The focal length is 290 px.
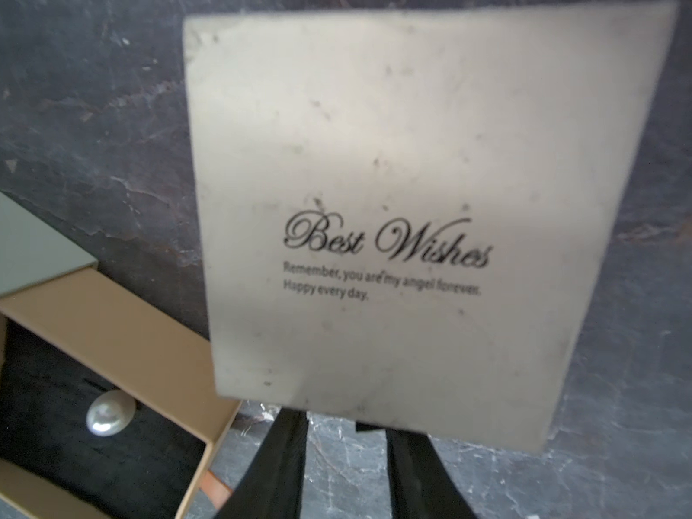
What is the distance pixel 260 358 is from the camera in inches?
2.77

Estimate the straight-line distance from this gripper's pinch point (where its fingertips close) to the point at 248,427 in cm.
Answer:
5.7

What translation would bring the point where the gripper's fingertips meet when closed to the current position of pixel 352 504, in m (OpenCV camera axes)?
(0.004, 0.053, 0.035)

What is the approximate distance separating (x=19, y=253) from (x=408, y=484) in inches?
5.53

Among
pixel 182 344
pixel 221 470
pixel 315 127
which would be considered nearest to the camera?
pixel 315 127

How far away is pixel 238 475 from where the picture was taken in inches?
5.46

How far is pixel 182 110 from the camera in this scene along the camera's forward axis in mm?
92

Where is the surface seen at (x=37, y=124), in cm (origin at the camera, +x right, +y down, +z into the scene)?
(-11.2, -4.6, 10.2)

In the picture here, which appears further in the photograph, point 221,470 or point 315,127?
point 221,470

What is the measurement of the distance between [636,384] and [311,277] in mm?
109

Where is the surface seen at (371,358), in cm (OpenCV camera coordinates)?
(0.6, 2.0, 6.5)

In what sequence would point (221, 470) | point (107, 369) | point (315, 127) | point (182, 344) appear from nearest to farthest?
1. point (315, 127)
2. point (107, 369)
3. point (182, 344)
4. point (221, 470)

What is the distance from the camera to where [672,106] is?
72mm

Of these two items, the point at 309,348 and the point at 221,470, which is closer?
the point at 309,348

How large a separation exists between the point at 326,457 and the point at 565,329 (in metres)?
0.108

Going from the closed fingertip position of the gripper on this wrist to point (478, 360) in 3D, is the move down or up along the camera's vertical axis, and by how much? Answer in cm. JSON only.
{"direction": "up", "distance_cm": 2.8}

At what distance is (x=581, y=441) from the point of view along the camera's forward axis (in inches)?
4.06

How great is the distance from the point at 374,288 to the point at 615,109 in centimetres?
4.8

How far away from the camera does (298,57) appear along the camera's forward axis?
5.0 centimetres

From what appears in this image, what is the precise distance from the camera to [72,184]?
0.107 metres

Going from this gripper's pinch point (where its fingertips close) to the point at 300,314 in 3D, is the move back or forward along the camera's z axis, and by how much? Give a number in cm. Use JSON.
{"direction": "back", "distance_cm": 3.1}

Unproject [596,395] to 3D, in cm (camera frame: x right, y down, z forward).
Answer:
(8.2, 4.2, 9.7)

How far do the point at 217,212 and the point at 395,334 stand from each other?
0.045 meters

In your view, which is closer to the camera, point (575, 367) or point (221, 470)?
point (575, 367)

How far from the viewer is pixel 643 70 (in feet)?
0.141

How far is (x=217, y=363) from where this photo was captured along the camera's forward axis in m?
0.073

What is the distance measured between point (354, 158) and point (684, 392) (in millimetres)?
124
